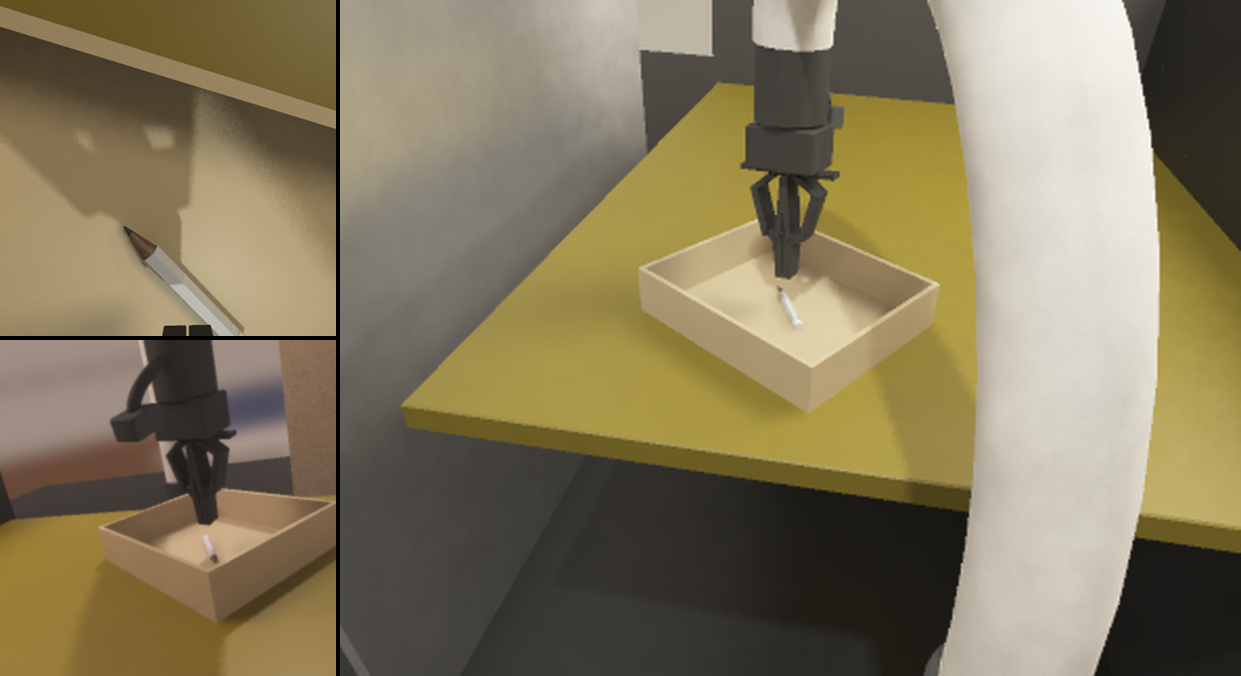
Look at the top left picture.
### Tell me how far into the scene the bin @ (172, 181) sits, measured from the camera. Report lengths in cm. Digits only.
18.3

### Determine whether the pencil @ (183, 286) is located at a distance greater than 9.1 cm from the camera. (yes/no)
Yes.

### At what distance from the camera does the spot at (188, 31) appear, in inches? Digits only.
6.7

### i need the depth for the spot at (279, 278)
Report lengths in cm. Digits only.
19.7

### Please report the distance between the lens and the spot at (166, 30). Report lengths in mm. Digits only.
170

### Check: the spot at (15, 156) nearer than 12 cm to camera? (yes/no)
No.

